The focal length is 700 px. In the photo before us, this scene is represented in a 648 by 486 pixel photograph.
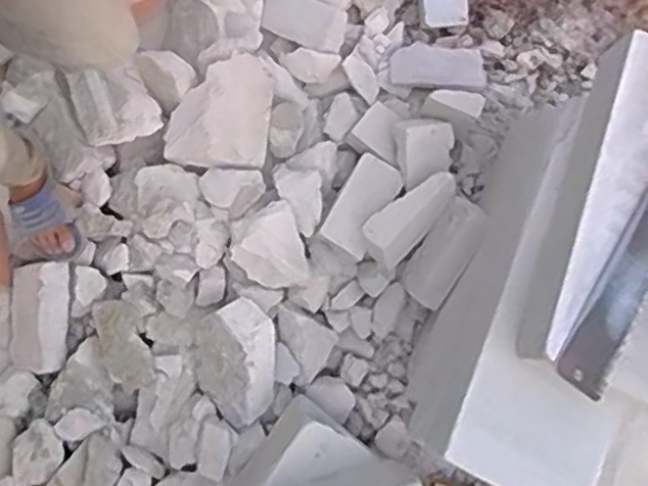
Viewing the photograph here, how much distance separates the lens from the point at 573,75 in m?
1.63

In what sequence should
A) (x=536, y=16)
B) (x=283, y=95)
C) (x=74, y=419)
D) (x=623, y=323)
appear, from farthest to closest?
(x=536, y=16) → (x=283, y=95) → (x=74, y=419) → (x=623, y=323)

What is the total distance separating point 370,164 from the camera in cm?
142.2

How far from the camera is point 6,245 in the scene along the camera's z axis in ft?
4.45

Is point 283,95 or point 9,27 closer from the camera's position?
point 9,27

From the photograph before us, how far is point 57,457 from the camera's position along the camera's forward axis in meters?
1.35

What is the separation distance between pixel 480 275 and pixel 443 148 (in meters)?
0.25

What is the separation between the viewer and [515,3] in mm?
1660

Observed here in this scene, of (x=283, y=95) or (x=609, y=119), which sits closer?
(x=609, y=119)

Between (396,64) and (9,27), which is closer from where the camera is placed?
(9,27)

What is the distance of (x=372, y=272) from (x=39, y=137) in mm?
722

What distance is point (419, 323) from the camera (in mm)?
1429

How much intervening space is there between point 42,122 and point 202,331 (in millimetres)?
542

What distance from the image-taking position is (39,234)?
4.336 ft

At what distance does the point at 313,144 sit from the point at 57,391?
697 millimetres

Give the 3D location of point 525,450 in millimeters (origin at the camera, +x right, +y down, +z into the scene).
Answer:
(261, 267, 1069)

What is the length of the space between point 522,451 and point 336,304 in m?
0.47

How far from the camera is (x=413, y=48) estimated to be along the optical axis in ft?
5.25

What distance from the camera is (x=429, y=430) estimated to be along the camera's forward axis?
4.577 feet

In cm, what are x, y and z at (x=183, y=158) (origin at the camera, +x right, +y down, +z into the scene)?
(-28.9, -17.3, 139.8)

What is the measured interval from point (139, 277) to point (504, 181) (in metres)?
0.77

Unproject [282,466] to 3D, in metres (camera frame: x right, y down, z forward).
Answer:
(-0.078, 0.355, 1.240)

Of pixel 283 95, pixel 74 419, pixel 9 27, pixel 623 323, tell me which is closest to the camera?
pixel 9 27
